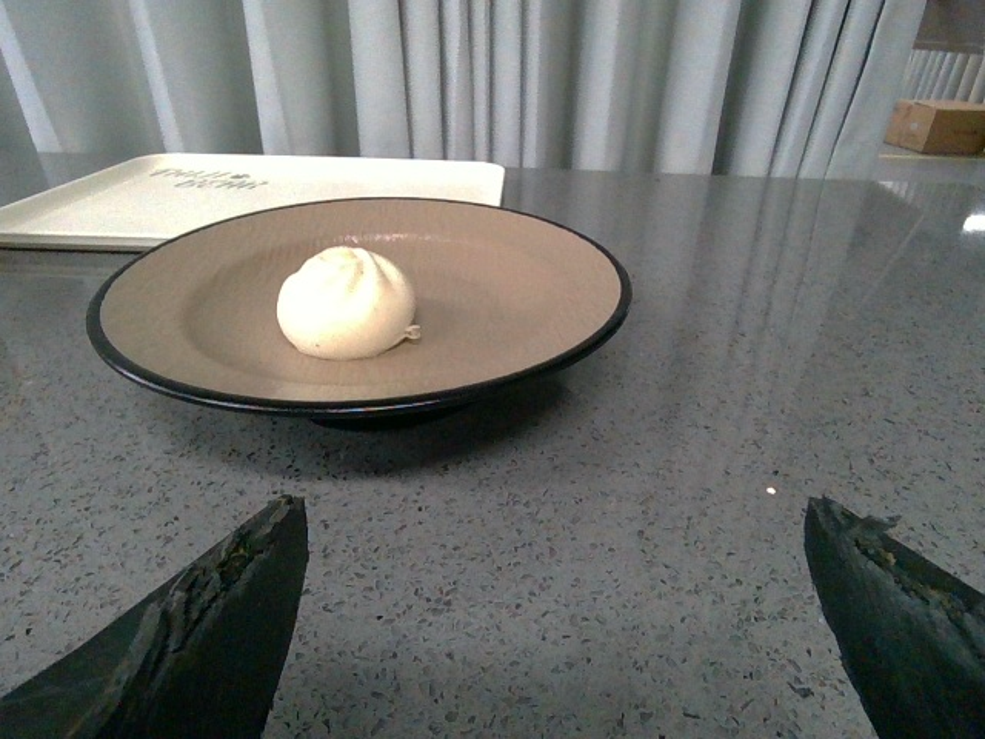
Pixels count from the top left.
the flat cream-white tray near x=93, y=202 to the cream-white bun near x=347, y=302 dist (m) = 0.444
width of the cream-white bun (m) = 0.057
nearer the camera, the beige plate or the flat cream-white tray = beige plate
